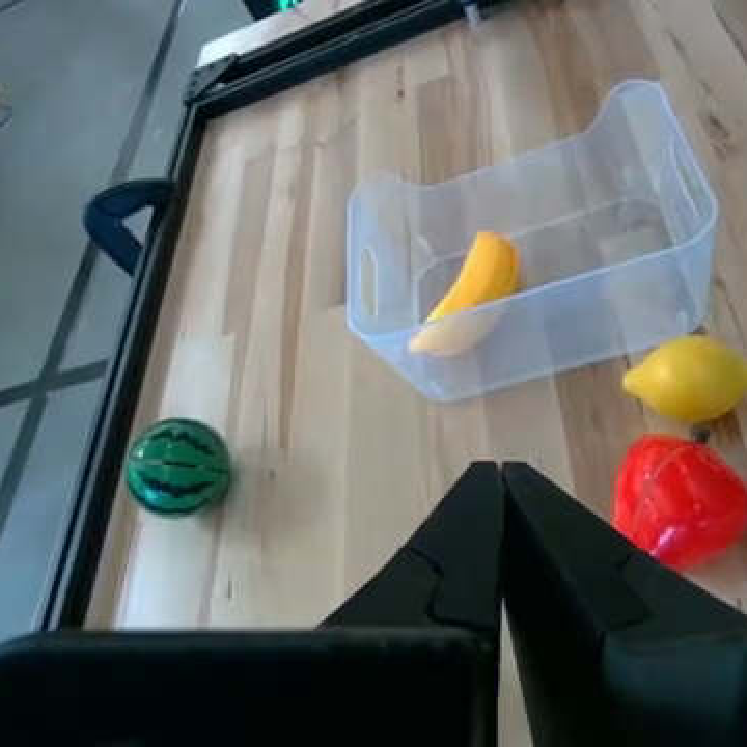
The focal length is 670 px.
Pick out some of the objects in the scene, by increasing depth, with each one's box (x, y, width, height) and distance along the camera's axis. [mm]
green watermelon: [127, 419, 105, 98], 400 mm
yellow banana: [409, 230, 110, 127], 410 mm
clear plastic bin: [347, 81, 371, 322], 442 mm

